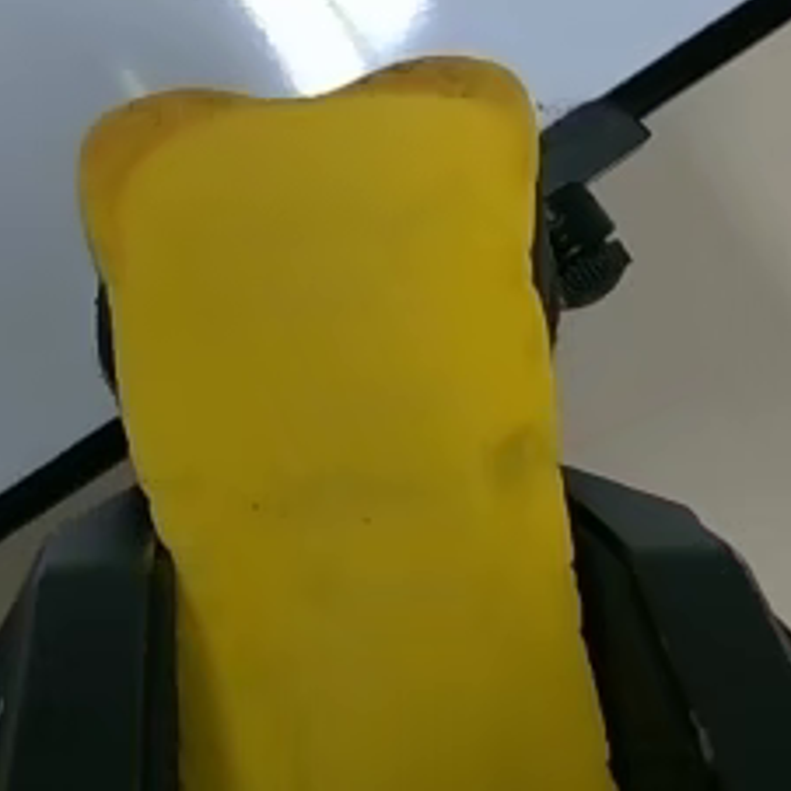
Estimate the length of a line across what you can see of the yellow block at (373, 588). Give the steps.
Actual size ≈ 2.2 cm
Edges: (179, 614), (571, 563)
Size in pixels = √((571 - 179)² + (614 - 563)²) = 395 px
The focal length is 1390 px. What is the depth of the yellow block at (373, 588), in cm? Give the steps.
Distance from the camera = focal length × actual size / size in pixels = 1390 × 2.2 / 395 = 7.7 cm
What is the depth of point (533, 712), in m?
0.074
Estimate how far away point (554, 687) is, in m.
0.075
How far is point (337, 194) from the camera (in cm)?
8.8
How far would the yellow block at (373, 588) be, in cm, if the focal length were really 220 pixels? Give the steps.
Distance from the camera = focal length × actual size / size in pixels = 220 × 2.2 / 395 = 1.2 cm
